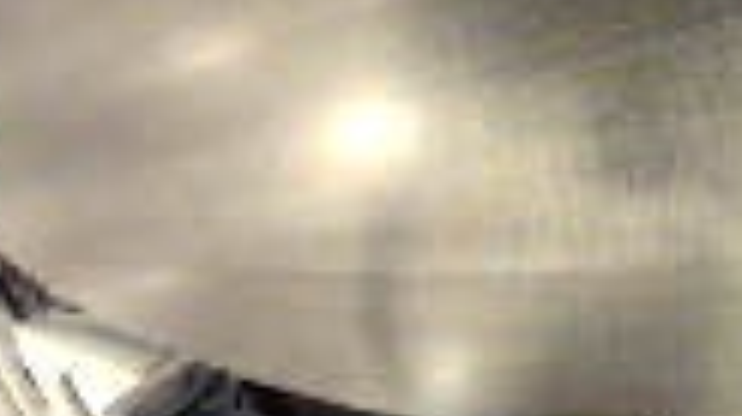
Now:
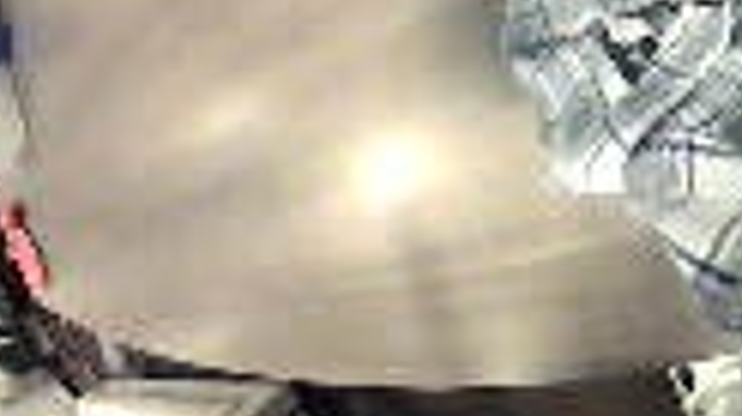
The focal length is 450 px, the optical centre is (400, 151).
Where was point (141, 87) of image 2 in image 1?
out of view
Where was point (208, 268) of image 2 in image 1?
[109, 210]
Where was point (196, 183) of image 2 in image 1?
[102, 105]
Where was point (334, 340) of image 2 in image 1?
[236, 323]
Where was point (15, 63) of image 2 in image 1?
out of view
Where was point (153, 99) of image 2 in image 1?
out of view
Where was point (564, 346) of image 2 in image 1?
[521, 391]
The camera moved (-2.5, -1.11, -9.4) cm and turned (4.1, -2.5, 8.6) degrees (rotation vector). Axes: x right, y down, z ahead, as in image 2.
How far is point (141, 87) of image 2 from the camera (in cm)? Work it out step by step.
In image 1: out of view, so can't triangulate
Depth by eye: about 44.8 cm
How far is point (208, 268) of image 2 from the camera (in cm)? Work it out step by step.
In image 1: (109, 210)
Lens distortion: too large to triangulate
Depth by eye: about 46.5 cm
